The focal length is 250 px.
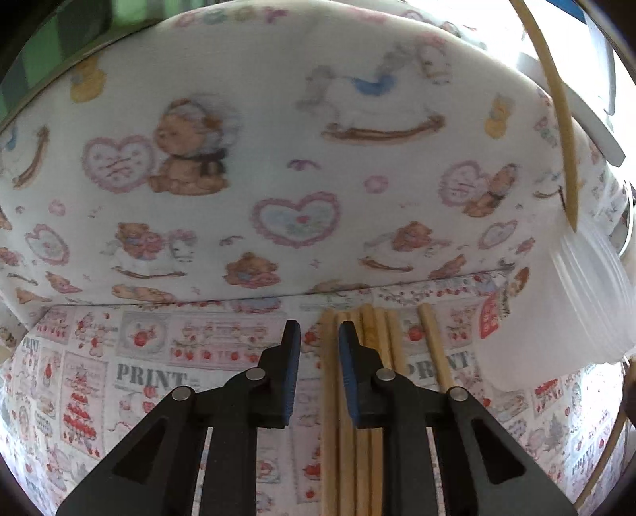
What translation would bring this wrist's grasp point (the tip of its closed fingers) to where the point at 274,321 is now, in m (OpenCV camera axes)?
(-0.024, -0.002, 0.008)

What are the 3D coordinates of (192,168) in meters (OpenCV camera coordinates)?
(-0.039, -0.030, 0.065)

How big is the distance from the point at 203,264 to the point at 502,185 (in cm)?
14.7

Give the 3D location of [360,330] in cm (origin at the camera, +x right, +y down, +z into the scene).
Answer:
(2.6, 3.8, 13.7)

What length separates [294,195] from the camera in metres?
0.084

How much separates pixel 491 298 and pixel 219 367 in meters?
0.180

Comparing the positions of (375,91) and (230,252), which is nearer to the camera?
(375,91)

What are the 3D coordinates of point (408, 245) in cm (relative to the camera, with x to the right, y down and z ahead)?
(4.8, -1.0, 12.0)

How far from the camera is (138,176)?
0.061 meters

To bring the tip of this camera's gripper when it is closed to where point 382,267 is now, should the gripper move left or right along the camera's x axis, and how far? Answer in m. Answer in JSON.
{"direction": "right", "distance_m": 0.038}

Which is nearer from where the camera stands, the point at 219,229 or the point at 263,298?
the point at 219,229

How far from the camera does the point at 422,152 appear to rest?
7.2 cm

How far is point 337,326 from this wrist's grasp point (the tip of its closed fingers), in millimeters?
14

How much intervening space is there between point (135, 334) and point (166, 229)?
0.091m

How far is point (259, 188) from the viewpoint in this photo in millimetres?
78

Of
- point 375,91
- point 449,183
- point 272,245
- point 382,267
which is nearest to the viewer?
point 375,91

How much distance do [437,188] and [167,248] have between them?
117 mm

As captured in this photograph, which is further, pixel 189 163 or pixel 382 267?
pixel 382 267

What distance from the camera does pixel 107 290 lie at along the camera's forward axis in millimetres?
108

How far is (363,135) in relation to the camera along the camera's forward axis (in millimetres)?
66

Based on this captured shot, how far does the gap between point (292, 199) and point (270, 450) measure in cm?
11.9

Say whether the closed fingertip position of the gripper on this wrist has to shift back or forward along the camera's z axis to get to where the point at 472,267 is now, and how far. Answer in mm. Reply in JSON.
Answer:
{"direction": "forward", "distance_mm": 24}

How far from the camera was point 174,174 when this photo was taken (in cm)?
6.5

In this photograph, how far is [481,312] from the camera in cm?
14.7

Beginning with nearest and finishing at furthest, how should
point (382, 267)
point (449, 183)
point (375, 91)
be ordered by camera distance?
point (375, 91) < point (449, 183) < point (382, 267)

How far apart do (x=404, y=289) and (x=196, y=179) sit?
0.137 meters

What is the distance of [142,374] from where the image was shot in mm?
109
